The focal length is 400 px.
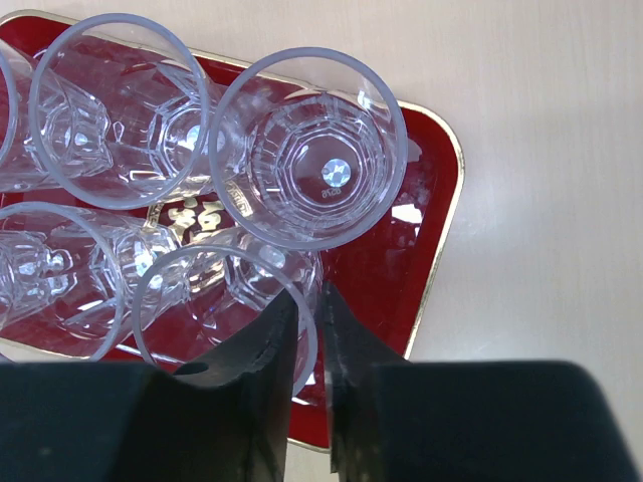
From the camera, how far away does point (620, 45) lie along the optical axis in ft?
0.594

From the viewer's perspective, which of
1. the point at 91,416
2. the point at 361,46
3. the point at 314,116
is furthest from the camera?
the point at 361,46

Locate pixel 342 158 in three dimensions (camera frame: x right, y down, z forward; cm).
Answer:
(0.8, -3.8, 17.7)

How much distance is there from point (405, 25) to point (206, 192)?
12.6 centimetres

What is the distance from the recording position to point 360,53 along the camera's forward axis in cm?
19.2

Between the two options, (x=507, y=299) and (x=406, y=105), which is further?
(x=507, y=299)

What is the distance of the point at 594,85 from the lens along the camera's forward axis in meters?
0.183

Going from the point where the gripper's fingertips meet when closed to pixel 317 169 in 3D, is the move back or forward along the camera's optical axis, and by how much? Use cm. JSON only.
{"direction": "forward", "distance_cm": 3.0}

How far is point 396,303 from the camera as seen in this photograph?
19.6 centimetres

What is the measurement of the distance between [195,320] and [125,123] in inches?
3.87

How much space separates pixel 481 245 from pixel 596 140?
0.072 m

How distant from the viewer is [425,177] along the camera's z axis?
19.0 centimetres

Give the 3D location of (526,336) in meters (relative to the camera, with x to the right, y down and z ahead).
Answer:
(0.101, 0.046, 0.196)

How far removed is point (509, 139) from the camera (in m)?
0.189

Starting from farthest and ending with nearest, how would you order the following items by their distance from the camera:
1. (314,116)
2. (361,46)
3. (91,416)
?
(361,46)
(314,116)
(91,416)

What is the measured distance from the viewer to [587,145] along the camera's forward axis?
7.31 inches

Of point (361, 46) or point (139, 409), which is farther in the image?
point (361, 46)

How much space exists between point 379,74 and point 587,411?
187 mm

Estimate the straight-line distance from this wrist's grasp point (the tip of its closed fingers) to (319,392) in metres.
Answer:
0.079

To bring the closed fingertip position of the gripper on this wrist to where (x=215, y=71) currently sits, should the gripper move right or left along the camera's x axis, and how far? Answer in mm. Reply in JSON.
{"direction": "left", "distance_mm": 46}

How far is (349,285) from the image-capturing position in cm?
19.9

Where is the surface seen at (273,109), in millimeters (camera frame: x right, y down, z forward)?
(-21, -56, 165)

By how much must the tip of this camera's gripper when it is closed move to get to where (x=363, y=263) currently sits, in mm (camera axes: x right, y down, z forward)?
(25, -9, 48)

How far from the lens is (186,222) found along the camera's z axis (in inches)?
8.06

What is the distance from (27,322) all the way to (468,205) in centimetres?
23.5

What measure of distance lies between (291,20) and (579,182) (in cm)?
16.0
